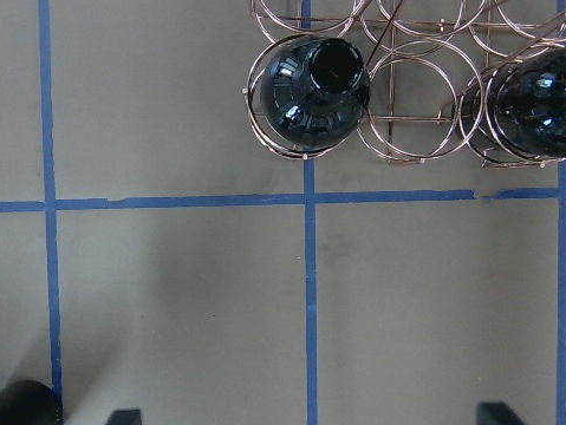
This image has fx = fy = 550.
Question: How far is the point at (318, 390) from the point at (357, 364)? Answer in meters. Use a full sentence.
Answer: The distance separating the point at (318, 390) and the point at (357, 364) is roughly 0.045 meters.

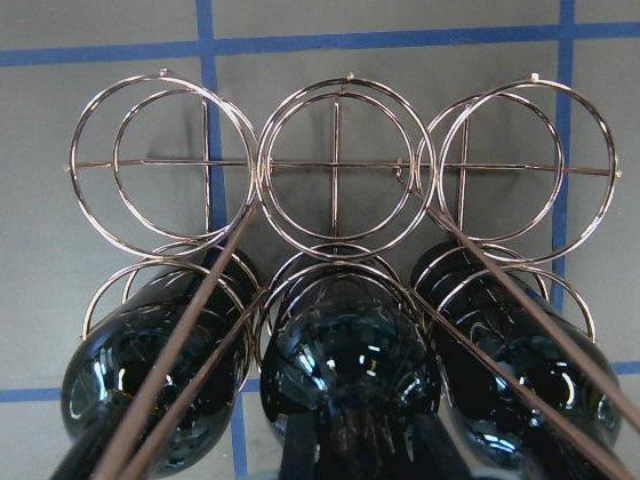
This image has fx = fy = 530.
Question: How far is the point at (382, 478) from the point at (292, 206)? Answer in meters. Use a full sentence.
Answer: The distance separating the point at (382, 478) and the point at (292, 206) is roughly 0.255 meters.

